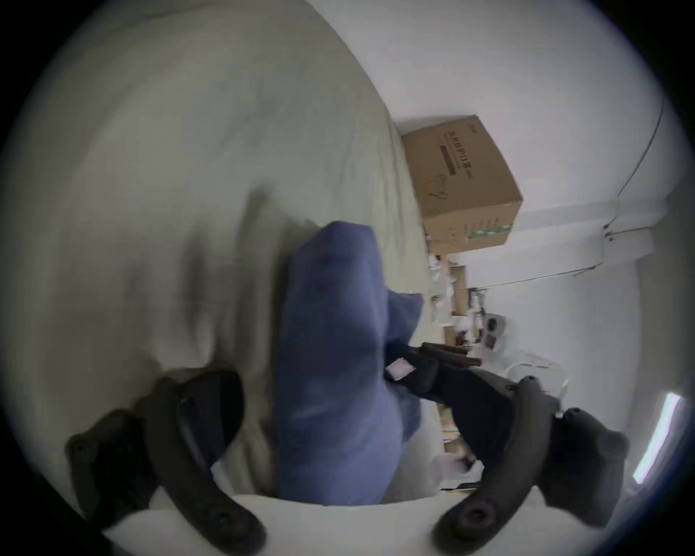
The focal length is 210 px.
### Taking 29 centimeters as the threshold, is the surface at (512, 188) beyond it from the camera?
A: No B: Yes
B

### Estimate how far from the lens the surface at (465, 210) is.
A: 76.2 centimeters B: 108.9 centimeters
A

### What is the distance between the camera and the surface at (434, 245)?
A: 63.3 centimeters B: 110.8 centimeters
B

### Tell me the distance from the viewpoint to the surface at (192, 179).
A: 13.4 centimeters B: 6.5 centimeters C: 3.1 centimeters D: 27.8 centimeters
B

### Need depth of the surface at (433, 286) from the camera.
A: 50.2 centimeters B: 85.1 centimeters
B

